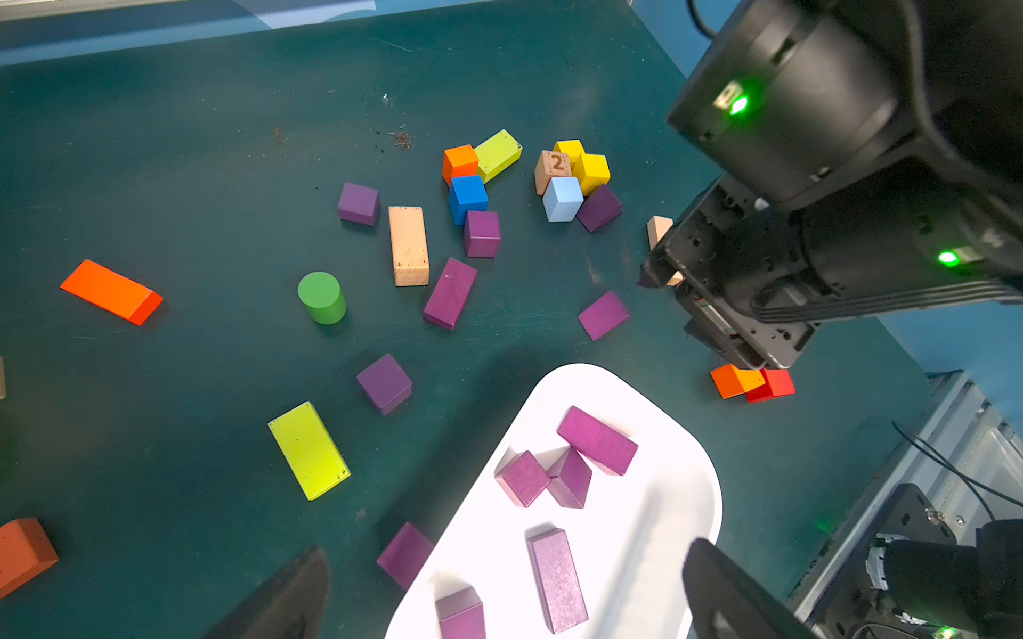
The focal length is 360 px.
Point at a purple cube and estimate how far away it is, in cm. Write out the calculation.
Location: (385, 382)
Edge pixels: (371, 364), (400, 403)
Apparent size = sqrt((400 - 371)**2 + (403 - 364)**2) = 49 px
True size ~ 3.4 cm
Distance from the camera = focal length * true size / apparent size = 360 * 3.4 / 49 = 25.0 cm
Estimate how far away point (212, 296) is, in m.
0.280
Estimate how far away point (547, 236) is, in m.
0.377
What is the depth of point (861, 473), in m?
0.385
